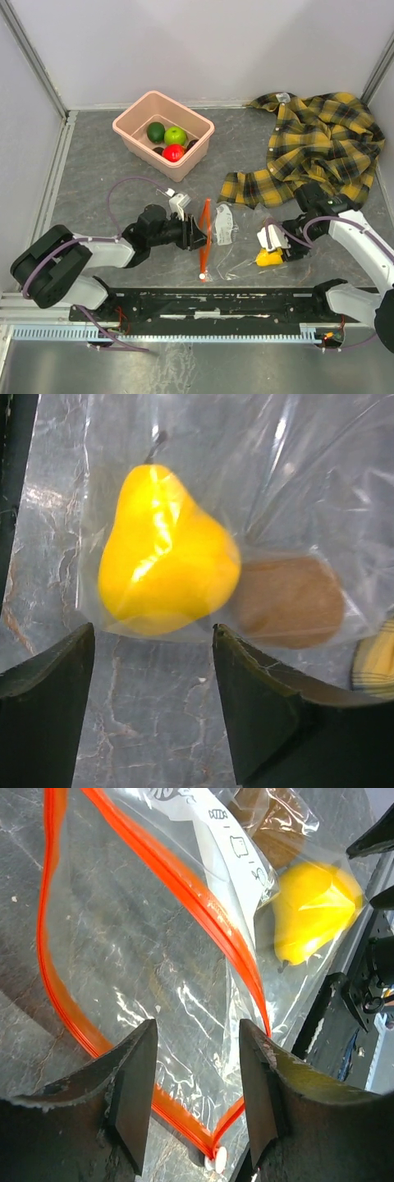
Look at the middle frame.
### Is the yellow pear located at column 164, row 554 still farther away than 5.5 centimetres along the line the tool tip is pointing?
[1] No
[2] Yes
1

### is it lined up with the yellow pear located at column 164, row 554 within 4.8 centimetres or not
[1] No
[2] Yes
2

